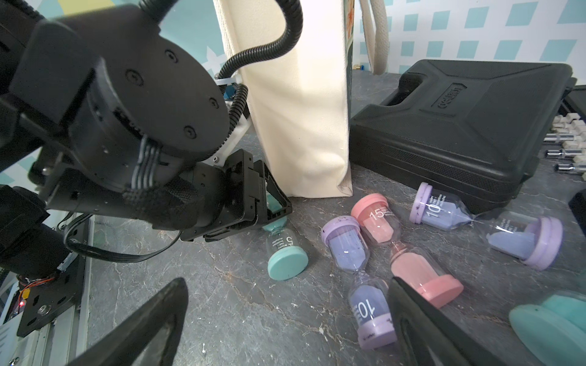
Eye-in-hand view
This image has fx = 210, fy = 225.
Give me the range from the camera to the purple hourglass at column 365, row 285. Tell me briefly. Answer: The purple hourglass at column 365, row 285 sits about 0.175m away.
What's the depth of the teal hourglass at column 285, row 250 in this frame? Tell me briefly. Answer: Somewhere near 0.208m.
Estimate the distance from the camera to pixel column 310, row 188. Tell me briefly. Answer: 0.287m or so.
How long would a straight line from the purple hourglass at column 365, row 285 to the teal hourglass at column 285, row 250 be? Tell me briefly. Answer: It's about 0.078m.
